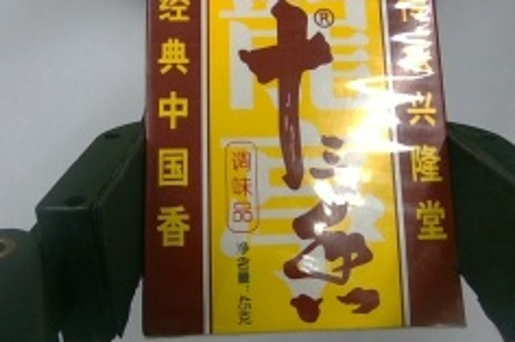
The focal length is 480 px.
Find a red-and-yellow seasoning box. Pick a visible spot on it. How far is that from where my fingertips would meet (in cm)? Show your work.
Where the fingertips would meet: at (284, 158), depth ≈ 10.8 cm
Red-and-yellow seasoning box: at (300, 238), depth ≈ 8.1 cm
Forward = object depth − fingertip depth = 8.1 − 10.8 = -2.7 cm
Right of the fingertips ≈ 0.1 cm
Down from the fingertips ≈ 1.5 cm
Straight-line distance = √(forward² + right² + down²) = √((-2.7)² + 0.1² + 1.5²) = 3.1 cm
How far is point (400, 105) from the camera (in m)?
0.086
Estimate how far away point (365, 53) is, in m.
0.087
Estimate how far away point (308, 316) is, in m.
0.079
